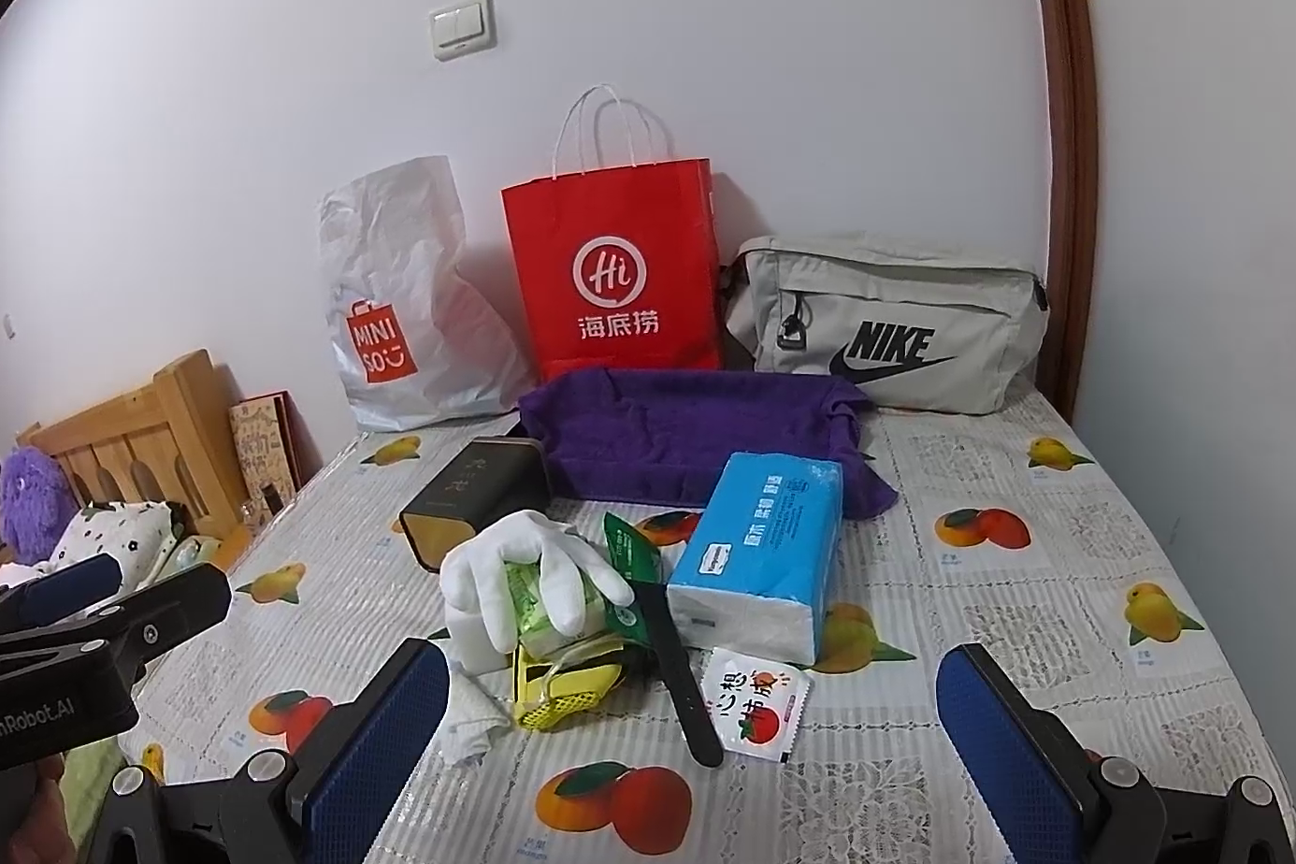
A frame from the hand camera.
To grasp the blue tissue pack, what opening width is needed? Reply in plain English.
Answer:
Somewhere near 3.6 inches.
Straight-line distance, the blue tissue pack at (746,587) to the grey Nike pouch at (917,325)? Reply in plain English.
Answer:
roughly 15.4 inches
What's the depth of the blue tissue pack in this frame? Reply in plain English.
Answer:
That's 12.9 inches.
